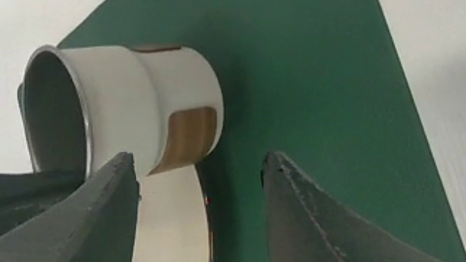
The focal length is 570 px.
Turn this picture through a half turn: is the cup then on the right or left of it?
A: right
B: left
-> A
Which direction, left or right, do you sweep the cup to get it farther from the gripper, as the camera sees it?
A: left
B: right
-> A
